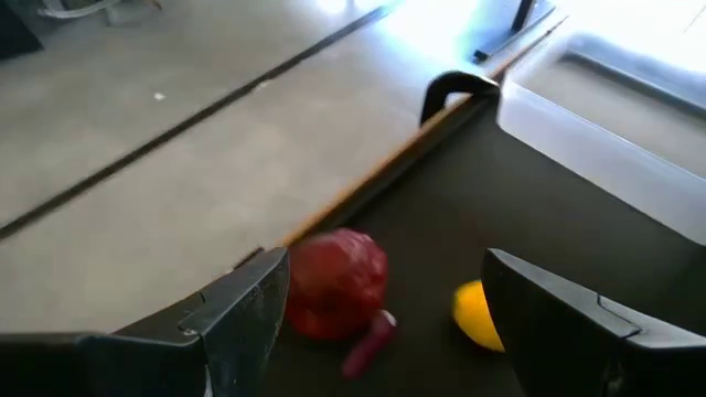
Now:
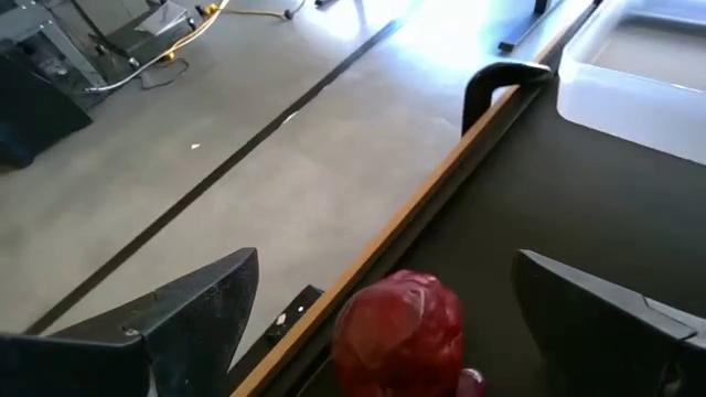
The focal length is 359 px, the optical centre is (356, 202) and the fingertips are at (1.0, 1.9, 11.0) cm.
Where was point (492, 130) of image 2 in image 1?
[442, 129]
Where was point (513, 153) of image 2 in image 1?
[454, 152]
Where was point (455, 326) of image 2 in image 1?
[379, 276]
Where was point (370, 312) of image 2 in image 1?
[313, 255]
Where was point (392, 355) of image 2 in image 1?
[326, 288]
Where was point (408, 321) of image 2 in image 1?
[343, 265]
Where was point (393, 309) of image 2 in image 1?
[332, 254]
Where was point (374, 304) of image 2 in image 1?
[318, 249]
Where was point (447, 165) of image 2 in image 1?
[397, 153]
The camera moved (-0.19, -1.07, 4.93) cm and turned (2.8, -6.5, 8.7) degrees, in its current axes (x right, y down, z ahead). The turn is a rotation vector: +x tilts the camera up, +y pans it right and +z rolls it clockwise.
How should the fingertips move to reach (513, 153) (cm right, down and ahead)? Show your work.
Match in image 1: (454, 152)
Lens distortion: small
With the camera's turn undone = (454, 152) rotated by (-2.8, 6.5, -8.7) degrees = (491, 150)
Shift in x = 491 - 513 = -22 px
Pixels from centre = 491 - 356 = 135 px
Depth = (focal length * move right - pixels from centre * move ahead) / shift = (359 * (-0.19) - 135 * 4.93) / (-22) = (-68.21 - 665.55) / (-22) = -733.76 / (-22) = 33.4 cm
Right of the camera = (x - centre x) * depth / focal length = (513 - 356) * 33.4 / 359 = 14.6 cm
Down from the camera = (y - centre y) * depth / focal length = (153 - 202) * 33.4 / 359 = -4.6 cm
Offset = (right, down, depth) - fingertips = (14.6, -4.6, 33.4) - (1.0, 1.9, 11.0) = (13.6, -6.5, 22.4) cm
Between the fingers? no
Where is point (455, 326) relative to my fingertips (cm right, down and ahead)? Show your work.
Match in image 1: (379, 276)
Lens distortion: small
With the camera's turn undone = (379, 276) rotated by (-2.8, 6.5, -8.7) degrees = (433, 288)
Shift in y = 288 - 326 = -38 px
Pixels from centre = 288 - 202 = 86 px
Depth = (focal length * move down - pixels from centre * move ahead) / shift = (359 * (-1.07) - 86 * 4.93) / (-38) = (-384.13 - 423.98) / (-38) = -808.11 / (-38) = 21.3 cm
Right of the camera = (x - centre x) * depth / focal length = (455 - 356) * 21.3 / 359 = 5.9 cm
Down from the camera = (y - centre y) * depth / focal length = (326 - 202) * 21.3 / 359 = 7.4 cm
Offset = (right, down, depth) - fingertips = (5.9, 7.4, 21.3) - (1.0, 1.9, 11.0) = (4.9, 5.5, 10.3) cm
Between the fingers? no
